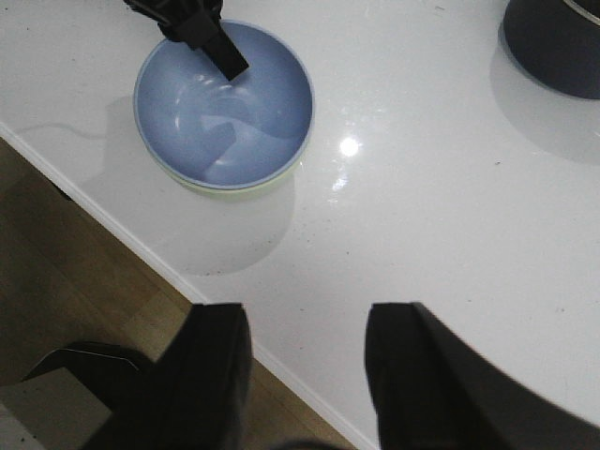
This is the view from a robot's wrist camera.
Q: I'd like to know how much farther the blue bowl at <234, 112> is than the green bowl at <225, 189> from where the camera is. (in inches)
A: 2.6
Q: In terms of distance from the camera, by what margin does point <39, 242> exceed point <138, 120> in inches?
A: 32.4
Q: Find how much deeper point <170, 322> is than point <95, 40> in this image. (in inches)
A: 25.3
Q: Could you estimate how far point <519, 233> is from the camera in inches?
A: 15.7
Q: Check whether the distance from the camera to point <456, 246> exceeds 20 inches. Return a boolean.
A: false
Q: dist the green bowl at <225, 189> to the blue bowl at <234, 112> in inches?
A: 3.8
